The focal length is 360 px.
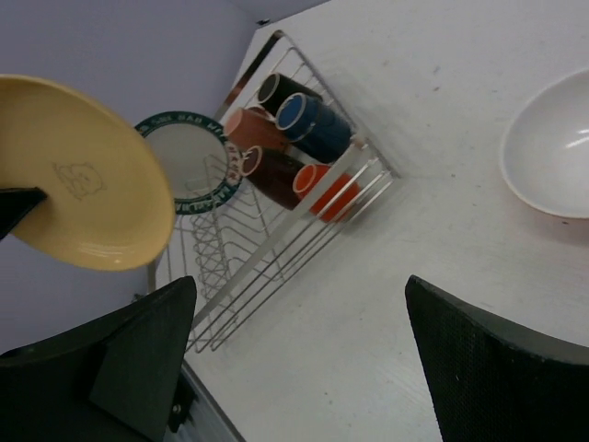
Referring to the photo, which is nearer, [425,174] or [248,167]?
[425,174]

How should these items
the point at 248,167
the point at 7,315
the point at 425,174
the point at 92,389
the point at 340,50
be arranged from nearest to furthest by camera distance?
the point at 92,389
the point at 425,174
the point at 248,167
the point at 340,50
the point at 7,315

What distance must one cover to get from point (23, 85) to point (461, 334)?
1.075 ft

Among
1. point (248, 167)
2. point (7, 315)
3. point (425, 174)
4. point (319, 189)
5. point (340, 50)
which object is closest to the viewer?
point (319, 189)

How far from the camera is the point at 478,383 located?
0.276ft

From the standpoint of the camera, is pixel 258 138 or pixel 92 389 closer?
pixel 92 389

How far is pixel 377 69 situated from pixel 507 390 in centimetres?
50.3

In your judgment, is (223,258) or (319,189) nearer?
(319,189)

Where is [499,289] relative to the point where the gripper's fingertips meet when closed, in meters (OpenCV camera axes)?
(0.169, 0.035, 0.155)

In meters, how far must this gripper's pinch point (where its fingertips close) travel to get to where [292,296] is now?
0.342

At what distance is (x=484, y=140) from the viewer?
356 millimetres

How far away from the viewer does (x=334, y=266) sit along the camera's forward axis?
44.7 centimetres

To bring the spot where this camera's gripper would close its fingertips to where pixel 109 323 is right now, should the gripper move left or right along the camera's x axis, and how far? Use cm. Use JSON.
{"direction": "left", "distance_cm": 4.9}

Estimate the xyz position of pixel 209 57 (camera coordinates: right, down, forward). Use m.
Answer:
(-0.218, -0.398, 0.846)

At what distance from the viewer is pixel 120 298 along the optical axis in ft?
2.762

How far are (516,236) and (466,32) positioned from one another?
0.254 meters

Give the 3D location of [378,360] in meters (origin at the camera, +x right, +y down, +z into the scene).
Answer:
(0.078, 0.135, 0.365)

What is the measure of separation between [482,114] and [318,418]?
36.5 centimetres

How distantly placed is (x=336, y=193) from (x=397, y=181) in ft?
0.245

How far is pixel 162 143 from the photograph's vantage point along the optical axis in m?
0.581

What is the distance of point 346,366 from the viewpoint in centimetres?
38.9

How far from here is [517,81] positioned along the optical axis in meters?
0.349

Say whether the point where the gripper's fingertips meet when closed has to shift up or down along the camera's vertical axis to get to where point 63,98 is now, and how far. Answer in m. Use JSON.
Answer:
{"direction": "up", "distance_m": 0.115}

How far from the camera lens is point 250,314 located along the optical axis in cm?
52.9

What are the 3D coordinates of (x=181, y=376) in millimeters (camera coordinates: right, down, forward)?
(-200, 249, 599)

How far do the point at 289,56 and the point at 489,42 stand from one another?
1.324 feet

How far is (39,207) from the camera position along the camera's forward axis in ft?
1.159
